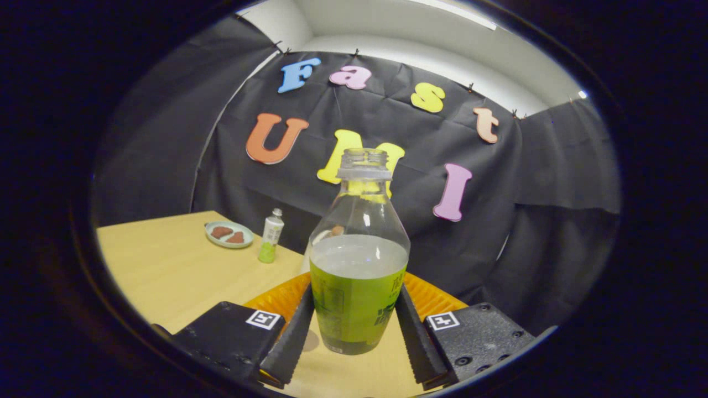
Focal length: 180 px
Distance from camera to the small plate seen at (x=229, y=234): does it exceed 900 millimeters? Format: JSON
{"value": false}

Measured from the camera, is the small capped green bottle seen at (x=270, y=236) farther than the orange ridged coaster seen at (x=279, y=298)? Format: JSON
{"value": true}

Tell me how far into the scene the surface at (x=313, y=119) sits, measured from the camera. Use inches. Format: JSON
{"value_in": 30.5}

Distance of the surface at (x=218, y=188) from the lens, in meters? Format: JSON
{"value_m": 0.739}

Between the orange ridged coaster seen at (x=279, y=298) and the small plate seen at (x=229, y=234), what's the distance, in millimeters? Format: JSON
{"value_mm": 675}

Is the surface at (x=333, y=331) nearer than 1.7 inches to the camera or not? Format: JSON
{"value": false}

